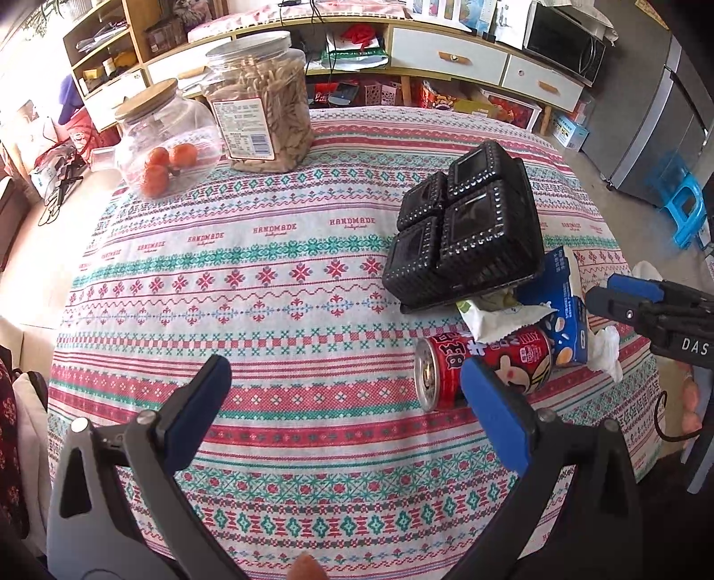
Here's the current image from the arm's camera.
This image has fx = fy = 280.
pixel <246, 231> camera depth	239mm
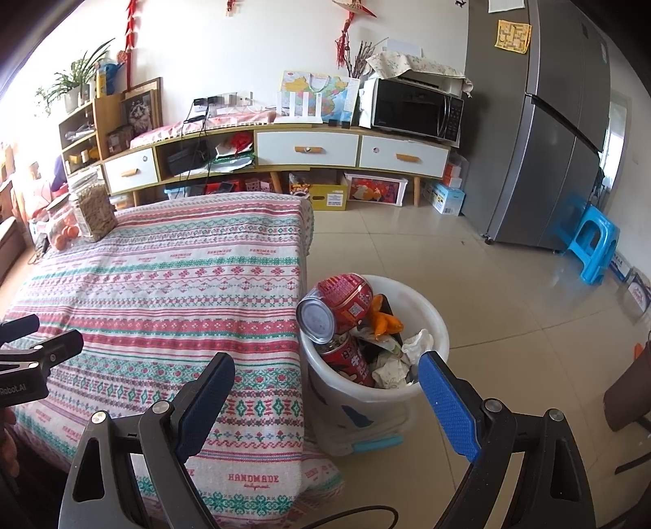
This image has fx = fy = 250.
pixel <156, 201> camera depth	1267mm
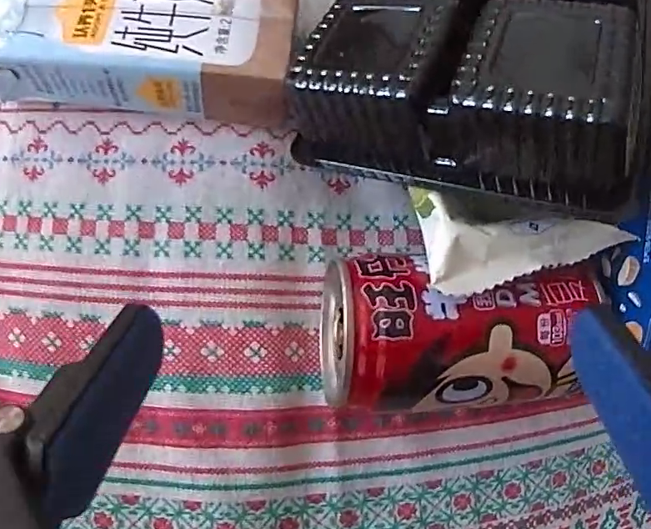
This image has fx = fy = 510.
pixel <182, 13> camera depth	147mm
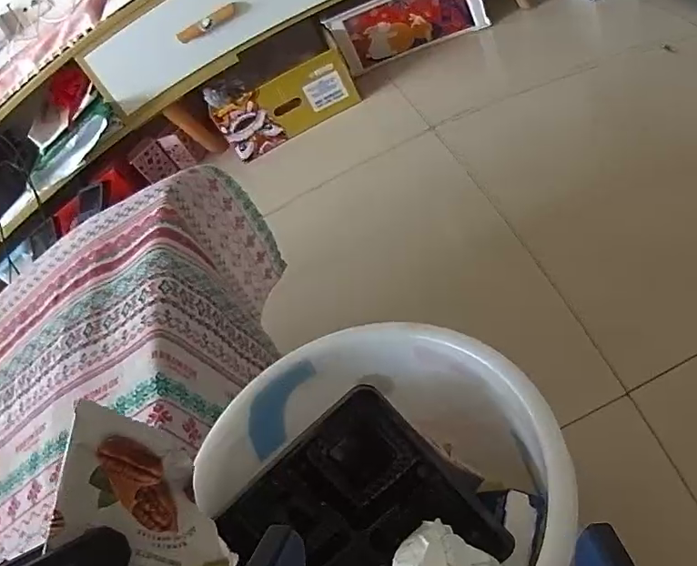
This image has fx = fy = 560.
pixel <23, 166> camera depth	1138mm
